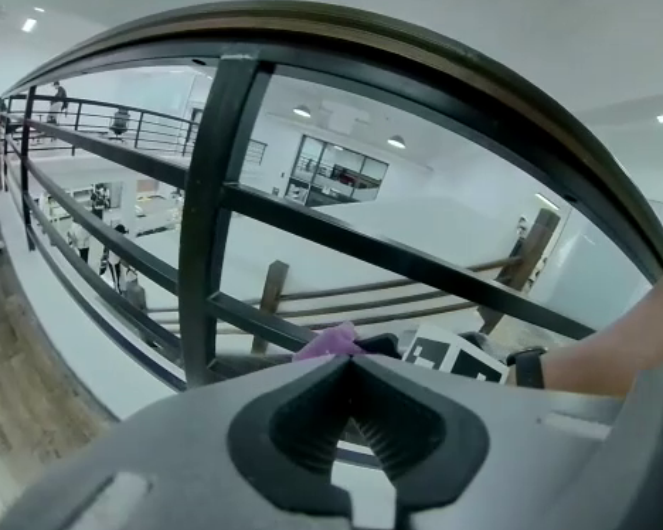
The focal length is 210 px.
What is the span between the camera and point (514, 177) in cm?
203.1

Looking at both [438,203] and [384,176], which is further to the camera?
[384,176]

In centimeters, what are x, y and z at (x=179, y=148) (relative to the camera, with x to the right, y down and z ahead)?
(-351.1, -258.9, 391.7)

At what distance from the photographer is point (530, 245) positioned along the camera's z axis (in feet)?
4.430

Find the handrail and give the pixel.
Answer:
(456, 72)

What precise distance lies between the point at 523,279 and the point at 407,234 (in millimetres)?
1109

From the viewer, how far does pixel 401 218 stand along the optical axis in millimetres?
1612

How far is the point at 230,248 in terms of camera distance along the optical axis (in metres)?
2.019

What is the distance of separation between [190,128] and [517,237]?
624.0cm

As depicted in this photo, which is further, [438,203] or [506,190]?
[506,190]

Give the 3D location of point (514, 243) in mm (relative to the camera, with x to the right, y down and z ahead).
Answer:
(1561, -166, 1460)

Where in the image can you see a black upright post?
(213, 218)

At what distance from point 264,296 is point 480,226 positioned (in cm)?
200.3

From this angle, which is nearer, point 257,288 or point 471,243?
point 471,243

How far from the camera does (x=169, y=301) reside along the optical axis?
2.464 m

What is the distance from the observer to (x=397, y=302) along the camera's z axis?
71.10 inches

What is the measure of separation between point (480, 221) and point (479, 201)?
5.902ft

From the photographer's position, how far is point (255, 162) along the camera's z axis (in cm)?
713.5

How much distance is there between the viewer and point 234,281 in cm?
212.5

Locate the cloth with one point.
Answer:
[327,342]
